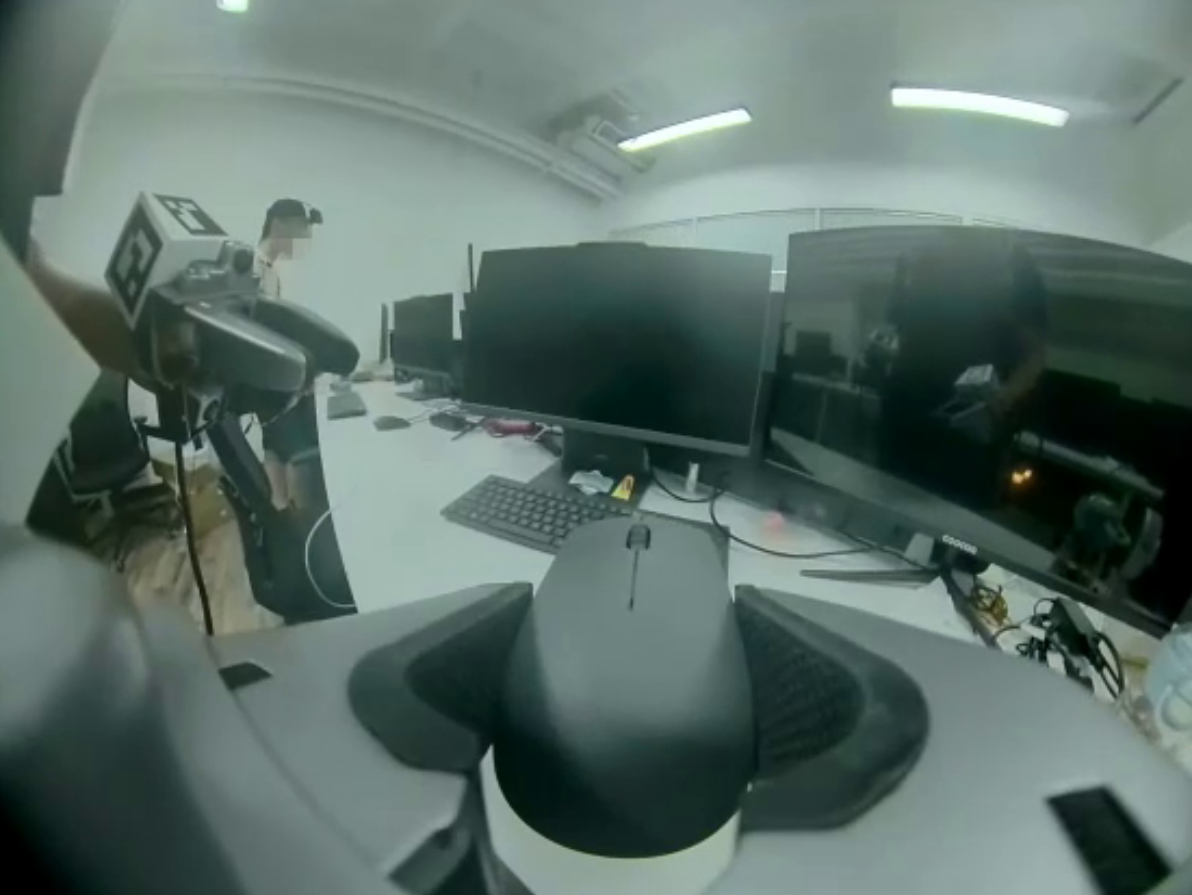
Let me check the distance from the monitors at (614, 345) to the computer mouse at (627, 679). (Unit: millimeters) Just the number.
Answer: 500
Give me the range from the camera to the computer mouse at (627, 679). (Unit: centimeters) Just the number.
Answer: 7.3
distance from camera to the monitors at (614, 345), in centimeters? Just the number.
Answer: 53.1
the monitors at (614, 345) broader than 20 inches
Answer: No
